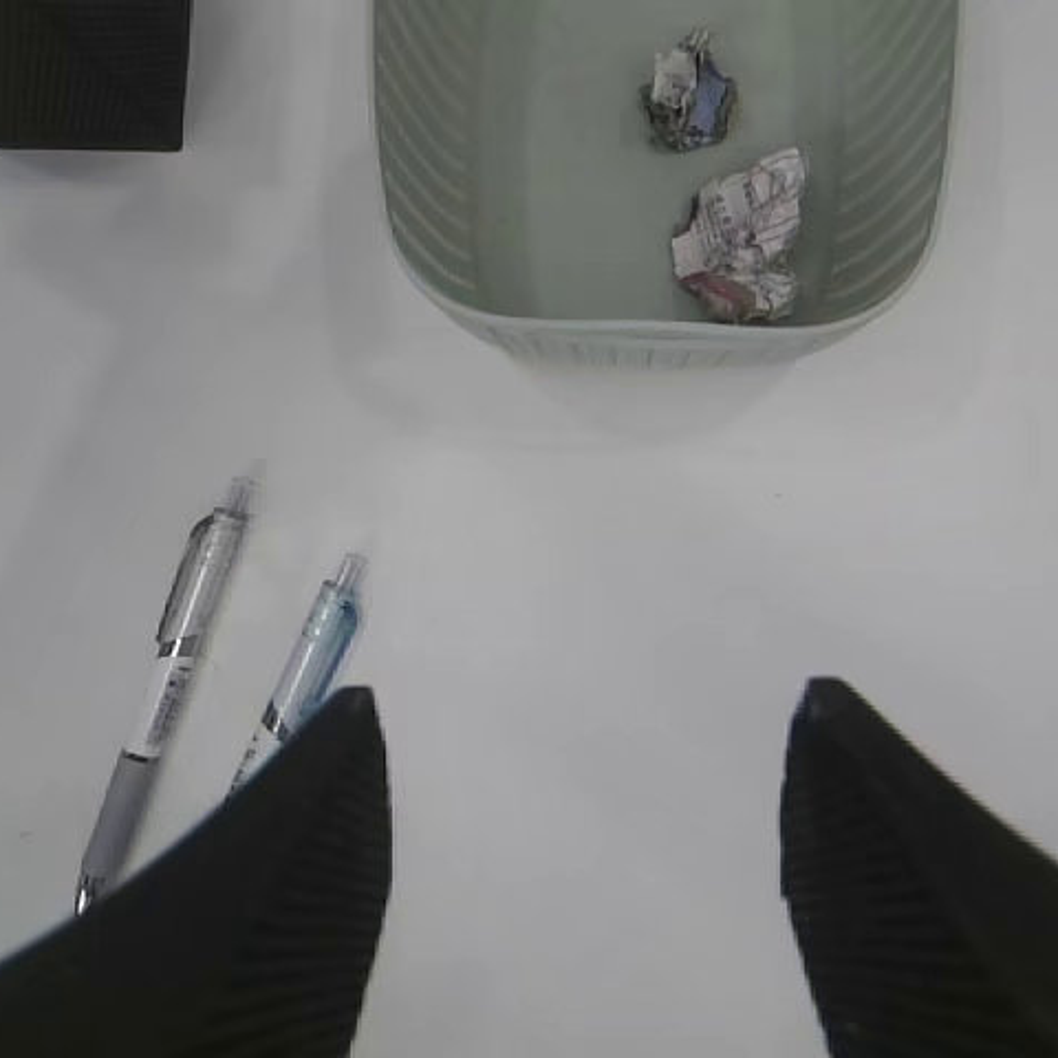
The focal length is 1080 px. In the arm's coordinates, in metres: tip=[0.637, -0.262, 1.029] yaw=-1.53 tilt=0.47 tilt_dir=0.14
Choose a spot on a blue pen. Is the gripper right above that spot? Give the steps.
Blue pen: at (331, 627)
Spot straight below the gripper: (602, 594)
Gap right in the picture ≈ -0.089 m
Gap up in the picture ≈ -0.010 m
Picture right, in the arm's axes = (cos(yaw), sin(yaw)) = (cos(-1.53), sin(-1.53)) = (0.041, -0.999)
Picture up, in the arm's axes = (-sin(yaw), cos(yaw)) = (0.999, 0.041)
Move = gap right × picture right + gap up × picture up = -0.089 × (0.041, -0.999) + (-0.010) × (0.999, 0.041) = (-0.014, 0.089) m
New position = tip + move = (0.637, -0.262) + (-0.014, 0.089) = (0.623, -0.173) m
Length of the move = √((-0.014)² + 0.089²) = 0.090 m
Lined up (within 0.02 m)? 0.090 ≥ 0.02, so no
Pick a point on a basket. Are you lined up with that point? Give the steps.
Basket: at (532, 199)
Spot straight below the gripper: (602, 594)
Gap right in the picture ≈ -0.024 m
Gap up in the picture ≈ 0.139 m
Picture right, in the arm's axes = (cos(yaw), sin(yaw)) = (cos(-1.53), sin(-1.53)) = (0.041, -0.999)
Picture up, in the arm's axes = (-sin(yaw), cos(yaw)) = (0.999, 0.041)
Move = gap right × picture right + gap up × picture up = -0.024 × (0.041, -0.999) + 0.139 × (0.999, 0.041) = (0.138, 0.030) m
New position = tip + move = (0.637, -0.262) + (0.138, 0.030) = (0.775, -0.232) m
Length of the move = √(0.138² + 0.030²) = 0.141 m
Lined up (within 0.02 m)? 0.141 ≥ 0.02, so no
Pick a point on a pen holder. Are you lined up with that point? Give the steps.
Pen holder: at (58, 76)
Spot straight below the gripper: (602, 594)
Gap right in the picture ≈ -0.166 m
Gap up in the picture ≈ 0.163 m
Picture right, in the arm's axes = (cos(yaw), sin(yaw)) = (cos(-1.53), sin(-1.53)) = (0.041, -0.999)
Picture up, in the arm's axes = (-sin(yaw), cos(yaw)) = (0.999, 0.041)
Move = gap right × picture right + gap up × picture up = -0.166 × (0.041, -0.999) + 0.163 × (0.999, 0.041) = (0.156, 0.173) m
New position = tip + move = (0.637, -0.262) + (0.156, 0.173) = (0.793, -0.089) m
Length of the move = √(0.156² + 0.173²) = 0.233 m
Lined up (within 0.02 m)? 0.233 ≥ 0.02, so no
